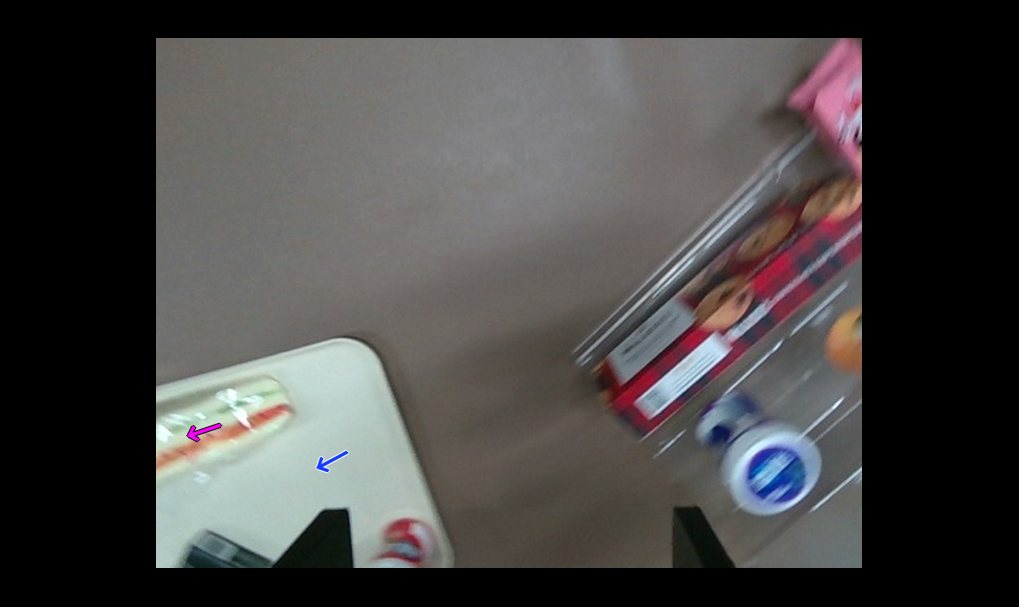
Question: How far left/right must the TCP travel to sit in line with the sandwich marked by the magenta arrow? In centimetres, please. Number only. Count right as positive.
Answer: -28.8

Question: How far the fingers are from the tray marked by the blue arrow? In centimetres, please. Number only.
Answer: 43.0

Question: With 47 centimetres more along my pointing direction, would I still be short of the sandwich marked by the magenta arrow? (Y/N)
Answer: N

